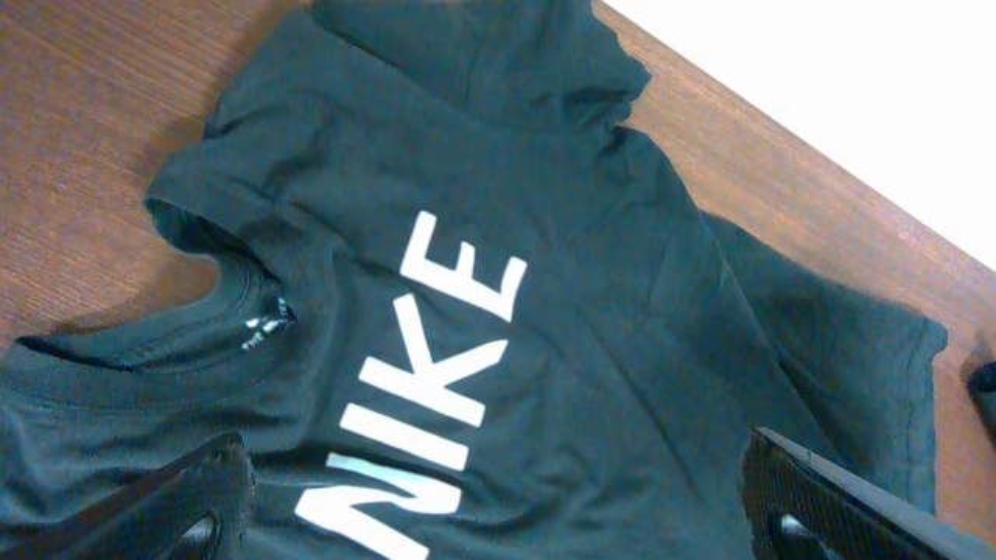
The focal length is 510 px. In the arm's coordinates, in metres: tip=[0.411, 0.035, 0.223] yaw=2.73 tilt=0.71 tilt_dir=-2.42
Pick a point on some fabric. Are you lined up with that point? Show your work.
Fabric: at (492, 344)
Spot straight below the gripper: (365, 397)
Offset right in the picture ~ 0.083 m
Offset up in the picture ~ 0.034 m
Picture right, in the arm's axes = (cos(yaw), sin(yaw)) = (cos(2.73), sin(2.73)) = (-0.916, 0.400)
Picture up, in the arm's axes = (-sin(yaw), cos(yaw)) = (-0.400, -0.916)
Move = offset right * picture right + offset up * picture up = 0.083 * (-0.916, 0.400) + 0.034 * (-0.400, -0.916) = (-0.090, 0.002) m
Target = tip + move = (0.411, 0.035) + (-0.090, 0.002) = (0.321, 0.037) m
Length of the move = sqrt((-0.090)**2 + 0.002**2) = 0.090 m
Lined up (within 0.02 m)? 0.090 >= 0.02, so no
